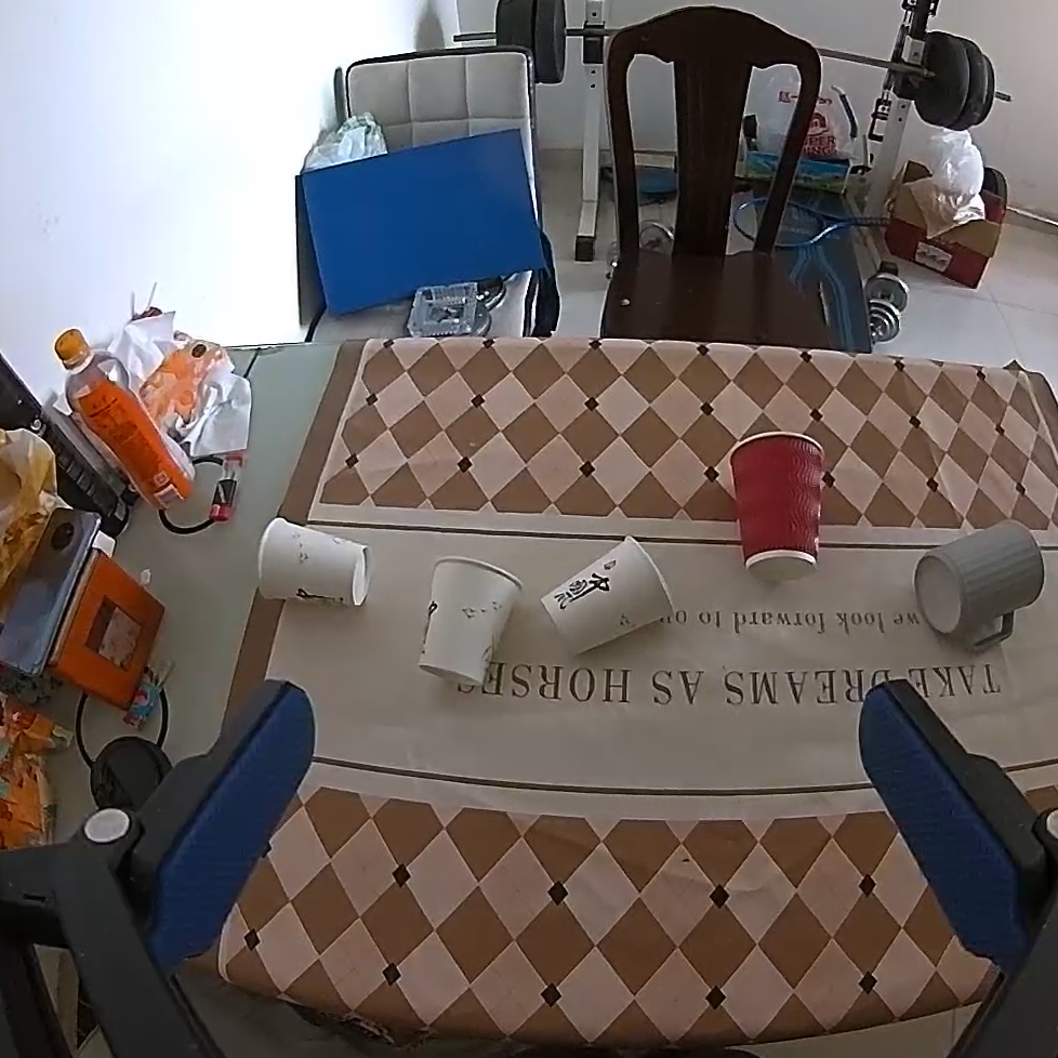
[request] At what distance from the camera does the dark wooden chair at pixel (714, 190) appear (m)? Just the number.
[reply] 1.264
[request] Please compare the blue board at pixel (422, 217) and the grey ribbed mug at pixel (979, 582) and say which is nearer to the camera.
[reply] grey ribbed mug
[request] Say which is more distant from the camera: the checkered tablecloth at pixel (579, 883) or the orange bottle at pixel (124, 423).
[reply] orange bottle
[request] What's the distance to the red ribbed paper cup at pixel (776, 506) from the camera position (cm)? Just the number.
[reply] 54.8
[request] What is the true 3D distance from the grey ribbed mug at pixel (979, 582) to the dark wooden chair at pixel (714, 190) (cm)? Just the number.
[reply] 104.6
